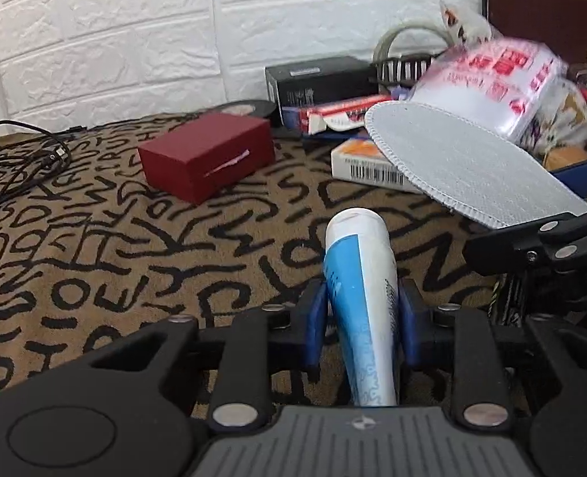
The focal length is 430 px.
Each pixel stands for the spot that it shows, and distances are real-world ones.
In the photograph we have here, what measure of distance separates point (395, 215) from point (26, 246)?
0.774 ft

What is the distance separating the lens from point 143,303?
0.194 m

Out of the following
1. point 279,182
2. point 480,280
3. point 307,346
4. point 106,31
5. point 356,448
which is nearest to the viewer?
point 356,448

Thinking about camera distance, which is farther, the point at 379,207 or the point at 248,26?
the point at 248,26

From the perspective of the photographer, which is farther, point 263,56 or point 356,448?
point 263,56

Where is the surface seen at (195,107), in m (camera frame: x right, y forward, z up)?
(-0.118, 0.481, 0.151)

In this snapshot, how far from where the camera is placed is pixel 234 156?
11.08 inches

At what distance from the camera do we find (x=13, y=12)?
395mm

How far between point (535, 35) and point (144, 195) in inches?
18.46

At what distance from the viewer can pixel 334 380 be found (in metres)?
0.146

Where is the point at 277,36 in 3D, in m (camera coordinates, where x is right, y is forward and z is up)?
(-0.023, 0.440, 0.222)

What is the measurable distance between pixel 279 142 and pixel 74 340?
21.9cm

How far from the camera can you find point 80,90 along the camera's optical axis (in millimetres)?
459

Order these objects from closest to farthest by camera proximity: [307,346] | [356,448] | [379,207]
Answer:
[356,448] < [307,346] < [379,207]

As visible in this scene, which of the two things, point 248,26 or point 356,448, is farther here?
point 248,26

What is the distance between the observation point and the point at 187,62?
1.482ft

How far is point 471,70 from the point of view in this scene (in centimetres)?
25.4

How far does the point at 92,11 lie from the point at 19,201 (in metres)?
0.248

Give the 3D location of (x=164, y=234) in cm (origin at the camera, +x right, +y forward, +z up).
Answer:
(-7.5, 24.2, 0.1)

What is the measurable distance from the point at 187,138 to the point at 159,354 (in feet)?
0.743

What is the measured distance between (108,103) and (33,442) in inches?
19.54

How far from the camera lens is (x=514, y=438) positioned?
0.054 meters

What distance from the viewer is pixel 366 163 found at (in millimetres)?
254
